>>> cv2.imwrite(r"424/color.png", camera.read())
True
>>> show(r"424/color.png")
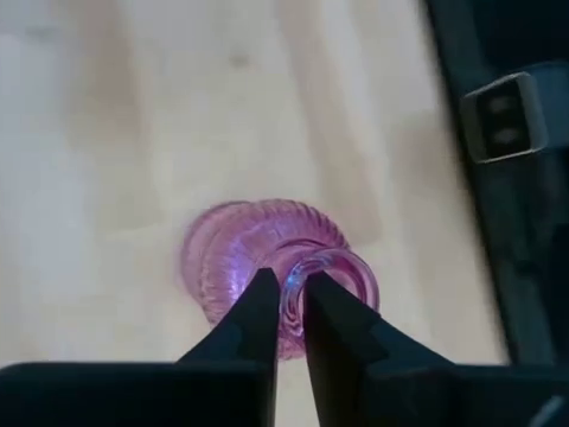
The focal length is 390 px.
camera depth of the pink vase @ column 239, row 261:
12.0 centimetres
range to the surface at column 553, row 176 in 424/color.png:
26.2 centimetres
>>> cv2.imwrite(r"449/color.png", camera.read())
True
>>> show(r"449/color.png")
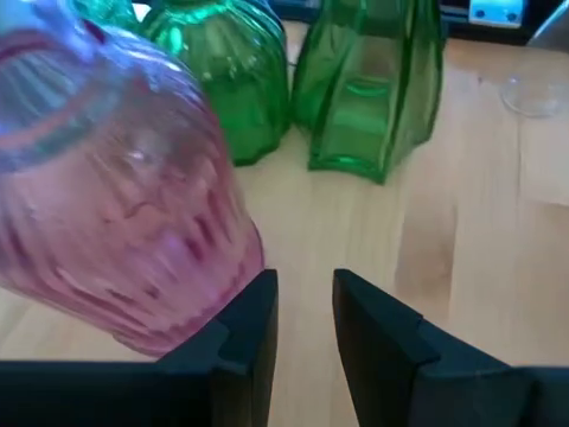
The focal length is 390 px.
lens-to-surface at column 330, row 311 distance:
14.6 centimetres
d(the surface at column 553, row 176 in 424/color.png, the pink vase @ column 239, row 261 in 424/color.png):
23.8 centimetres
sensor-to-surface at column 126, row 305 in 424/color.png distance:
22.1 centimetres
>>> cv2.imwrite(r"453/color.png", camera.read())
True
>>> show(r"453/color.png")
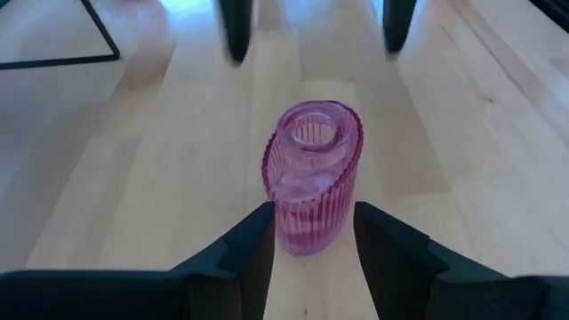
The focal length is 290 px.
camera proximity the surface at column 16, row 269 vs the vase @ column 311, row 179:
the vase @ column 311, row 179
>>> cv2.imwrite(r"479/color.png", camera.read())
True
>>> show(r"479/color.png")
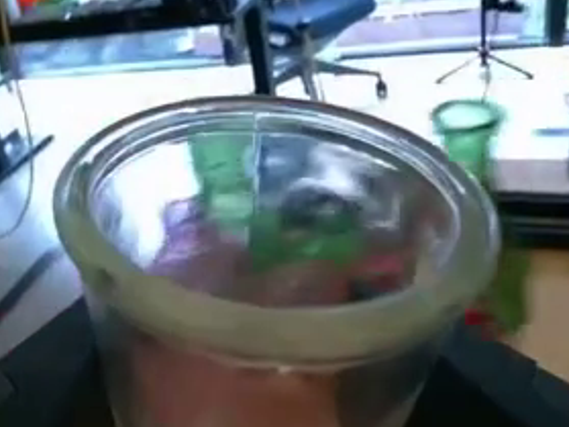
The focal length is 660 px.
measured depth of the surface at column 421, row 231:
8.4 centimetres
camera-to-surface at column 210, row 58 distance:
363.9 centimetres
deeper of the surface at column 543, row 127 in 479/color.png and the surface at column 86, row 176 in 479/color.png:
the surface at column 543, row 127 in 479/color.png
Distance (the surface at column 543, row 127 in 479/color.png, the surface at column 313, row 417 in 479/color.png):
86.8 centimetres
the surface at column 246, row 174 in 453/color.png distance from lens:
21.4 centimetres
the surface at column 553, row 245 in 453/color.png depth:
16.9 centimetres
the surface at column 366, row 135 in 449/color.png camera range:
16.4 centimetres
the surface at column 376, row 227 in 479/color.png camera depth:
9.1 centimetres
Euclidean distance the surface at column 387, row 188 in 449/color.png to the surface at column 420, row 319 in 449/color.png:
10.2 centimetres
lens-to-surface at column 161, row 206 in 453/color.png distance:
20.1 centimetres
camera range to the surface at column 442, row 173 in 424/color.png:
25.8 centimetres
